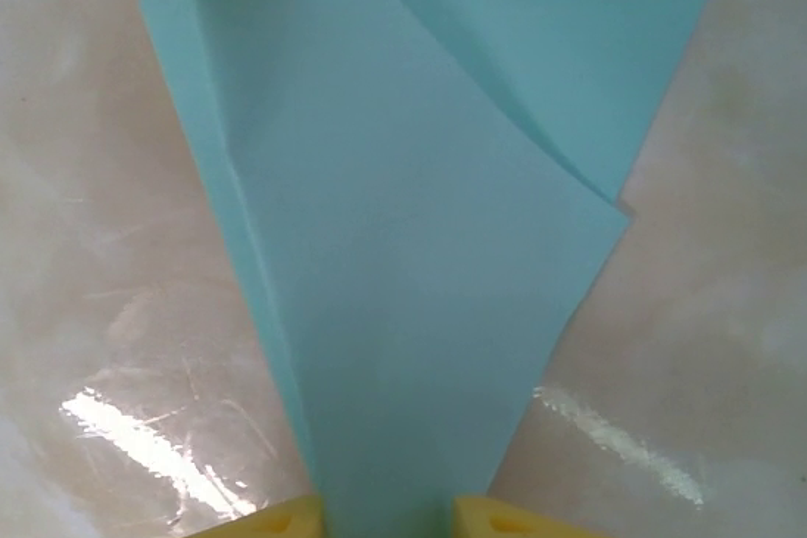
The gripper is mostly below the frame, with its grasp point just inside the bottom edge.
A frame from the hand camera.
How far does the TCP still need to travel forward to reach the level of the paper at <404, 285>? 2.6 centimetres.
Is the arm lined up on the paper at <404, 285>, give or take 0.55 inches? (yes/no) No.
